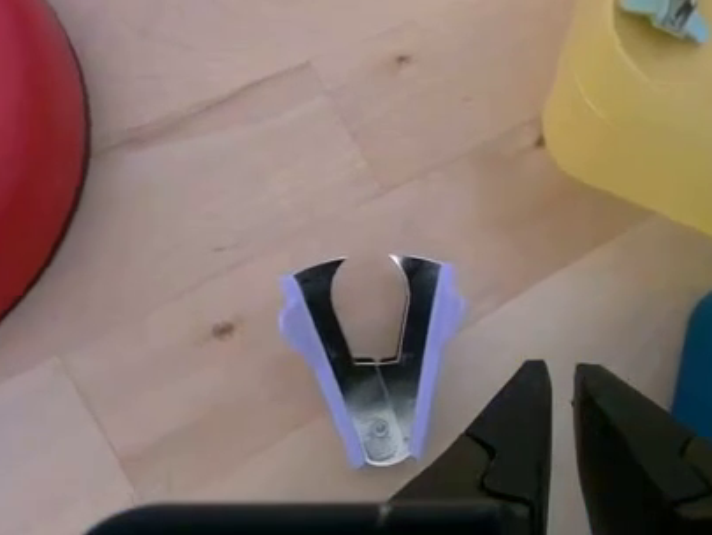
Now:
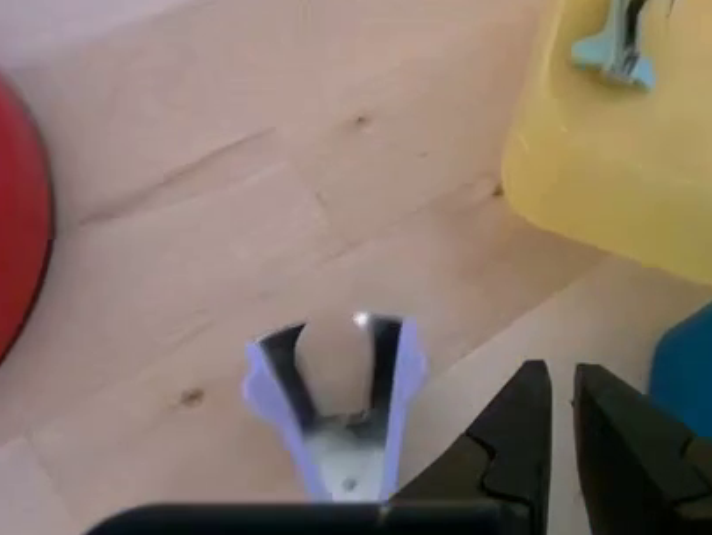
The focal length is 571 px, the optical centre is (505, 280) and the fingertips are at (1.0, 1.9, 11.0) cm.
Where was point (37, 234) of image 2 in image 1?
[73, 157]
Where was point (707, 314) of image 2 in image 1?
out of view
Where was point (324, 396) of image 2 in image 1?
[358, 338]
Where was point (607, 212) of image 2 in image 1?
[651, 169]
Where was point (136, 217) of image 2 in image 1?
[171, 145]
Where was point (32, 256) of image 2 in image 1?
[67, 176]
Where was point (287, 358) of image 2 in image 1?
[324, 294]
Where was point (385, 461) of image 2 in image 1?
[416, 409]
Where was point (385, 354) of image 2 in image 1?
[420, 299]
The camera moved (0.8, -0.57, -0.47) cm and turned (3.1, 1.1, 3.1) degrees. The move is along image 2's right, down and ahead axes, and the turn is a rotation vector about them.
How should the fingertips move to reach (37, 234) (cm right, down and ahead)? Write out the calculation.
Match in image 1: (73, 157)
Lens distortion: small
With the camera's turn undone = (73, 157) rotated by (-3.1, -1.1, -3.1) degrees = (54, 211)
Parallax in y = 211 - 234 = -23 px
Pixels from centre = 211 - 280 = -69 px
Depth = (focal length * move down - pixels from centre * move ahead) / parallax = (571 * (-0.57) - (-69) * (-0.47)) / (-23) = (-325.47 - 32.43) / (-23) = -357.9 / (-23) = 15.6 cm
Right of the camera ≈ -13.0 cm
Down from the camera ≈ -1.2 cm
Offset = (right, down, depth) - fingertips = (-13.0, -1.2, 15.6) - (1.0, 1.9, 11.0) = (-14.0, -3.1, 4.6) cm
If I closed now, would that point be between the fingertips? no
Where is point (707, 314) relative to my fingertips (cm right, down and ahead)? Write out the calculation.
Match in image 1: out of view, so can't triangulate
Depth ≈ 16.8 cm
Right of the camera = (x - centre x) * depth / focal length = (707 - 505) * 16.8 / 571 = 5.9 cm
Down from the camera = (y - centre y) * depth / focal length = (314 - 280) * 16.8 / 571 = 1.0 cm
Offset = (right, down, depth) - fingertips = (5.9, 1.0, 16.8) - (1.0, 1.9, 11.0) = (4.9, -0.9, 5.8) cm
If I closed now, would that point be between the fingertips? no
